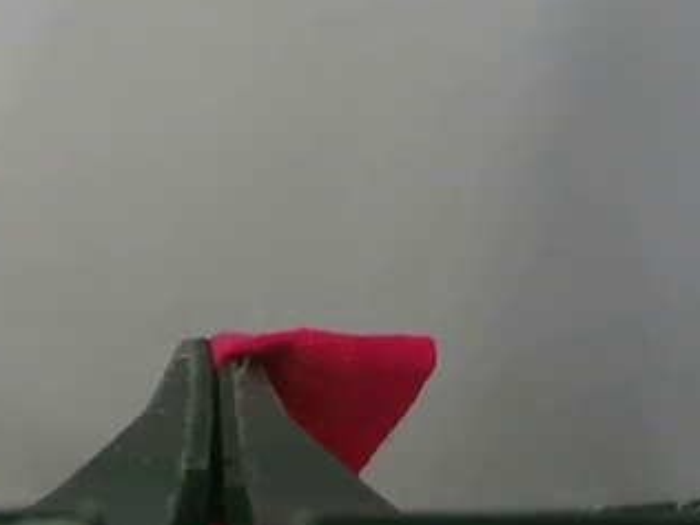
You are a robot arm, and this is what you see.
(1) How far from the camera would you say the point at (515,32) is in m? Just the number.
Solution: 0.470
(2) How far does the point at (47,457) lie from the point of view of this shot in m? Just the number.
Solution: 0.774
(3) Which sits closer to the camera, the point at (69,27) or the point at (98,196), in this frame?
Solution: point at (69,27)
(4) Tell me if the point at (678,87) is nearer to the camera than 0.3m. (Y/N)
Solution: N
